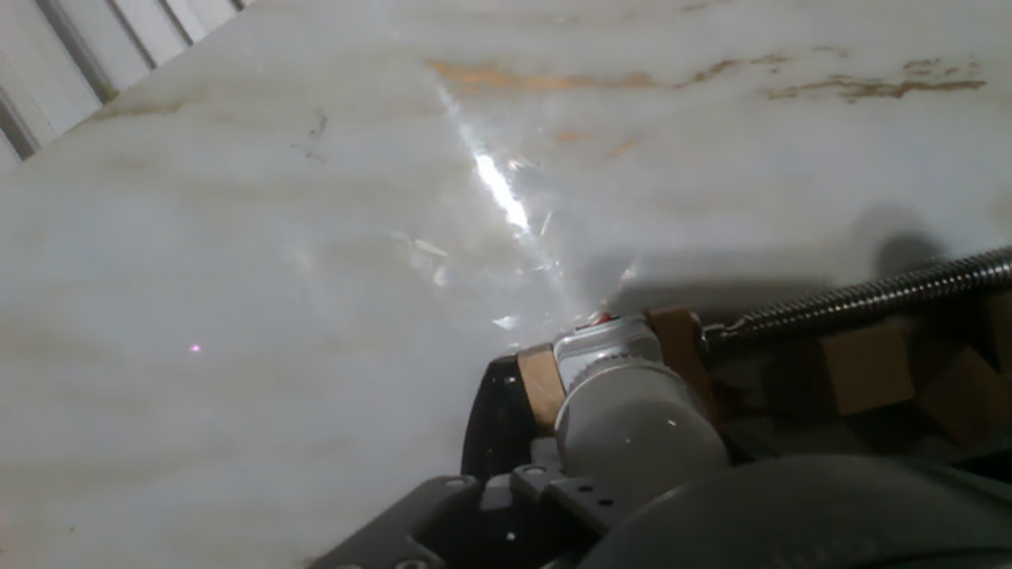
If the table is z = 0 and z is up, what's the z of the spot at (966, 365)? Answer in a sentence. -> Measured up from the table, the spot at (966, 365) is at 0.029m.
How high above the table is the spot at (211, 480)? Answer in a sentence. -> Relative to the table, the height of the spot at (211, 480) is 0.000m.
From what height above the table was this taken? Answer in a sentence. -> The lens's height over the table is 0.309m.
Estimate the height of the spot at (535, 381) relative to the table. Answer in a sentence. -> Measured up from the table, the spot at (535, 381) is at 0.028m.
